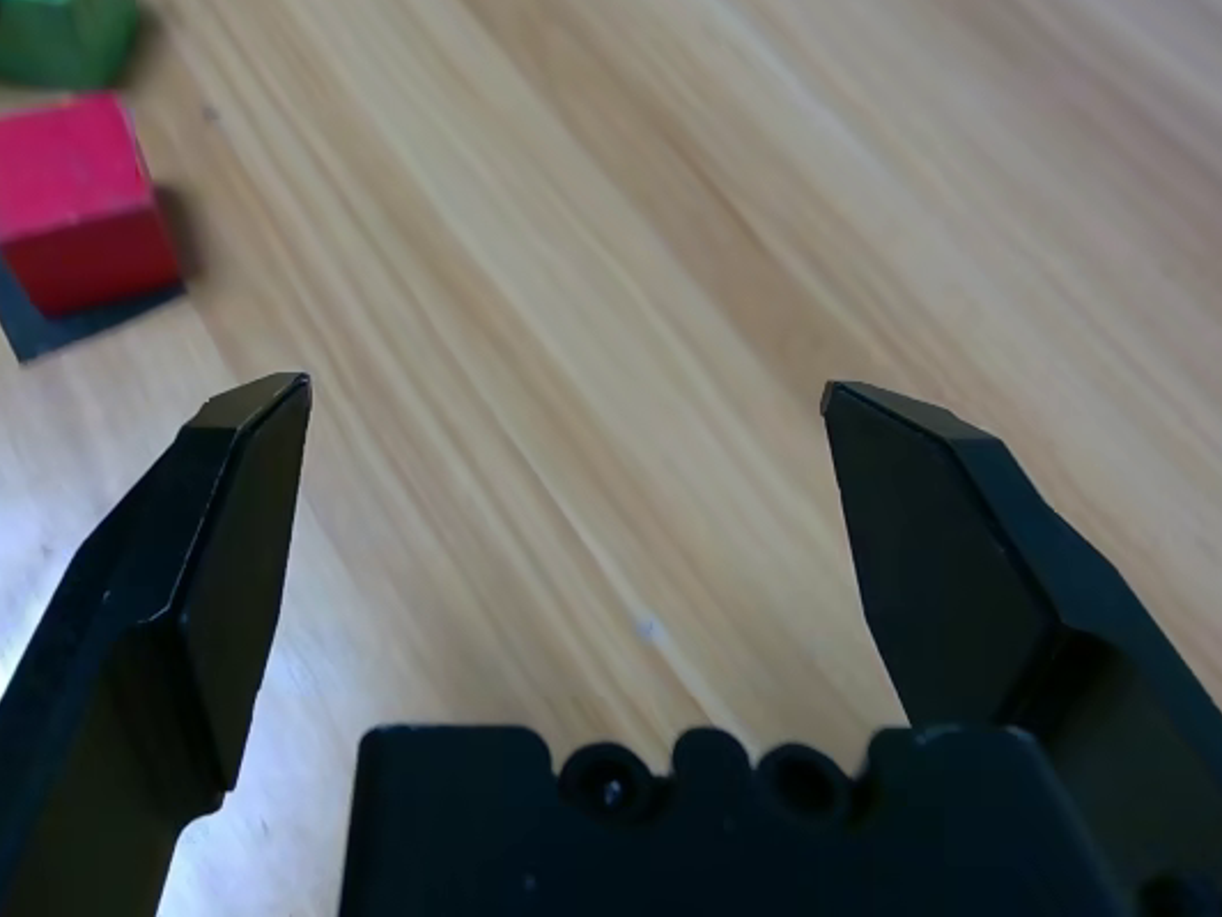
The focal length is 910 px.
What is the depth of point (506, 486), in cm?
24.2
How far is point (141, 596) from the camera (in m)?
0.079
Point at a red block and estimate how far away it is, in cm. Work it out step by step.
Pixel: (72, 214)
Endpoints: (42, 108), (100, 304)
Size in the image = √((100 - 42)² + (304 - 108)²) = 204 px
True size ≈ 5.3 cm
Depth = focal length × true size / size in the image = 910 × 5.3 / 204 = 23.6 cm
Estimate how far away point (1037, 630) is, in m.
0.079
